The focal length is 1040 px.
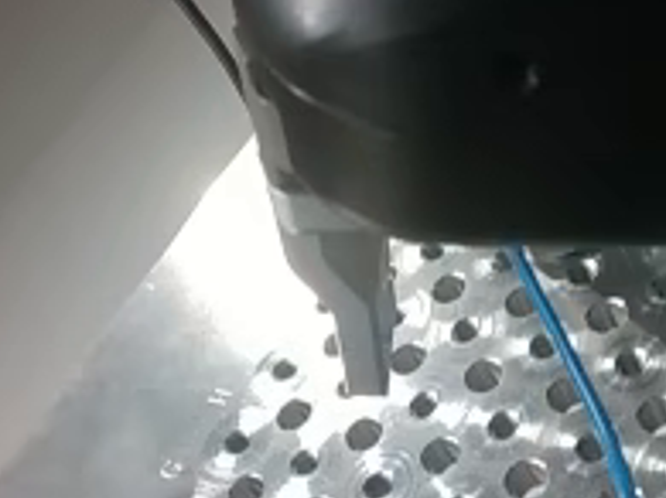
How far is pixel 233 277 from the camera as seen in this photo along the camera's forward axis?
0.27 m

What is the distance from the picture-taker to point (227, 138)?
1651mm

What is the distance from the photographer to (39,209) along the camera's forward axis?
1.75 m

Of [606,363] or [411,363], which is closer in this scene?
[606,363]

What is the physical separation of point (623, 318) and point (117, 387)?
4.99 inches

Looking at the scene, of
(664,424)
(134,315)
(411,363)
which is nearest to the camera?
(664,424)

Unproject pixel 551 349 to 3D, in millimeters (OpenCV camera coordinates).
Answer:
(45, 21, 210)

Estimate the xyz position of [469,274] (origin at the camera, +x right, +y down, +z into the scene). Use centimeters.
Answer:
(3.1, 0.6, 23.4)

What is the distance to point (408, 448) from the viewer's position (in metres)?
0.21

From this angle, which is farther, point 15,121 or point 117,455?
point 15,121

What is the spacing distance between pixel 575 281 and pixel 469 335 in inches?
1.01

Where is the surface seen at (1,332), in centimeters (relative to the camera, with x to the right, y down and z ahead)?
(-46.8, 12.3, 157.2)

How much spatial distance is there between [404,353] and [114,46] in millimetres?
1870

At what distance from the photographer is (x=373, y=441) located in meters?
0.21

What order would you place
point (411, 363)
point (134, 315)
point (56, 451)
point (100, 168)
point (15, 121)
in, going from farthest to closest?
point (15, 121) → point (100, 168) → point (134, 315) → point (56, 451) → point (411, 363)

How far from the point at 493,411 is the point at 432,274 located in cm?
4.4

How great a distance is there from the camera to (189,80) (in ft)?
5.96

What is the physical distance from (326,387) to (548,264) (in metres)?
0.06

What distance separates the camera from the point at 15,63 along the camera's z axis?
2152mm

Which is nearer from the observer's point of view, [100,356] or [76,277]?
[100,356]

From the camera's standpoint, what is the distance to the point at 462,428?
0.21 meters

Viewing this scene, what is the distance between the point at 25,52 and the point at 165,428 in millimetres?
2035

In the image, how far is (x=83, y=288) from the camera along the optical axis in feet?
5.10
